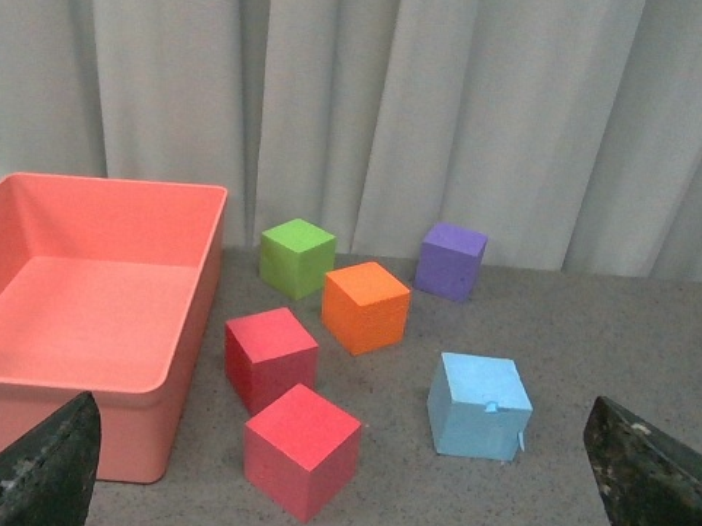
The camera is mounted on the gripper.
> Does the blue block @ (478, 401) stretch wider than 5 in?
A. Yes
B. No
B. No
